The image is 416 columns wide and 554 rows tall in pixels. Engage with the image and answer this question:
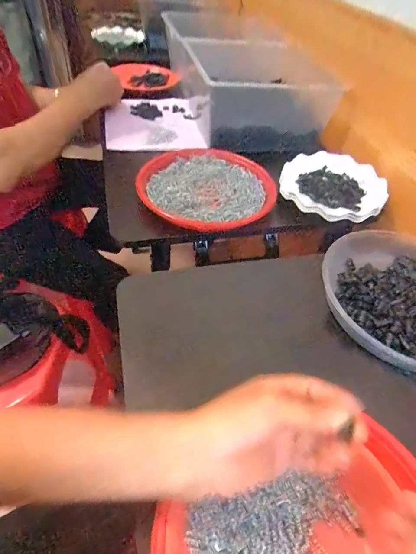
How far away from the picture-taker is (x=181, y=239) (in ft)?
1.827

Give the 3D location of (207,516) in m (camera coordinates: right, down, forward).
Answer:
(0.000, 0.191, 0.274)

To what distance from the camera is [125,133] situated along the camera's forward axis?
30.29 inches

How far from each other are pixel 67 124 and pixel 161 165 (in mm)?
247

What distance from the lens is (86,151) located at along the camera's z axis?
2.279 feet

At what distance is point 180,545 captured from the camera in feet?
0.855

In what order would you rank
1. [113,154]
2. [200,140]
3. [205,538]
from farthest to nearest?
[200,140] → [113,154] → [205,538]

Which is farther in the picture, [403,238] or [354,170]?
[354,170]

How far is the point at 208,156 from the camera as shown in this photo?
70.3 centimetres

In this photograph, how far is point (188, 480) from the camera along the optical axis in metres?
0.227

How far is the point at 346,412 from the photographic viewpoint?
0.236 metres

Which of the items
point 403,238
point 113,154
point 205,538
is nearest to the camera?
point 205,538

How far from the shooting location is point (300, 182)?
64.1 centimetres

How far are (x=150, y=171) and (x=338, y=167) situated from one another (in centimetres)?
36.4

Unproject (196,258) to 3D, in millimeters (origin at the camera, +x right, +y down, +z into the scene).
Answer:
(-18, -30, 570)

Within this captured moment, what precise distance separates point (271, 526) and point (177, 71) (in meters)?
1.121

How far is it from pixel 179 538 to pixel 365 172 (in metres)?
0.650

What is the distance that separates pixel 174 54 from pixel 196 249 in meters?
0.777

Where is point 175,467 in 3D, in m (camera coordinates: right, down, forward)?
(-0.021, 0.126, 0.227)

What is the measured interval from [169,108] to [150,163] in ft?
1.126

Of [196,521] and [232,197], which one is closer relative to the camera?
[196,521]

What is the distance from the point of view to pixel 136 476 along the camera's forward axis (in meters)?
0.237

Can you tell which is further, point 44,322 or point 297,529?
point 44,322
